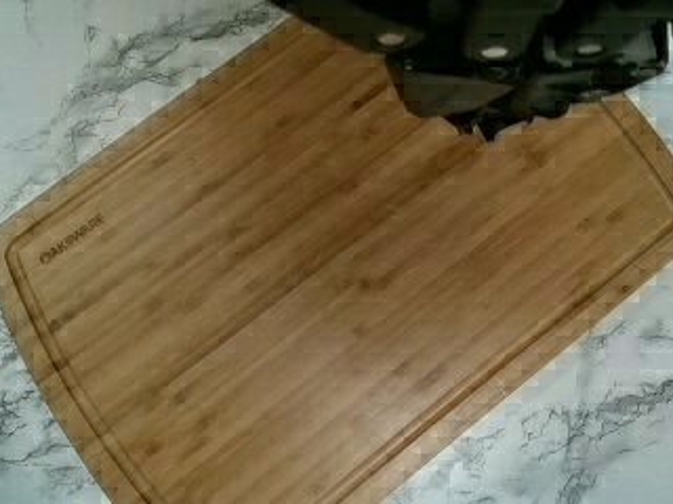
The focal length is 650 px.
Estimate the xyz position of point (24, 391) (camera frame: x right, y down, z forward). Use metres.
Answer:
(-0.202, 0.091, 0.429)

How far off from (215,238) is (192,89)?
0.111m

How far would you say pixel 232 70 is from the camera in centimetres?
46.1

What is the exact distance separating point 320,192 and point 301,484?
186mm

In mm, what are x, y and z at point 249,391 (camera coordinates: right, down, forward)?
(-55, 88, 412)

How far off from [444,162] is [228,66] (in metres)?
0.169

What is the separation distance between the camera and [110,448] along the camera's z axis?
0.413 metres

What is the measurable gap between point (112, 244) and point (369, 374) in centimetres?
19.2

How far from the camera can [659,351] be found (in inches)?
16.13

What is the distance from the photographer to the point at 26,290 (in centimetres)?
44.1

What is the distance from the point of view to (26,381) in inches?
16.95

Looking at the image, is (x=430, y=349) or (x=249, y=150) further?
(x=249, y=150)

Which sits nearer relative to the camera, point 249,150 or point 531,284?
point 531,284

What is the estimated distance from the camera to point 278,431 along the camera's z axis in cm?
40.6

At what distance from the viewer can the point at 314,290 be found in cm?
42.2

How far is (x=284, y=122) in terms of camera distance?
1.474 ft

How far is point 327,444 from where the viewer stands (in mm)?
402

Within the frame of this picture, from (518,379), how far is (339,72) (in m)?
0.240

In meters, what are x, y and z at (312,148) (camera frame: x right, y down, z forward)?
(-0.017, -0.071, 0.444)

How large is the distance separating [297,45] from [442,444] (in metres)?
0.289

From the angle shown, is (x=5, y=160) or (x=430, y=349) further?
(x=5, y=160)
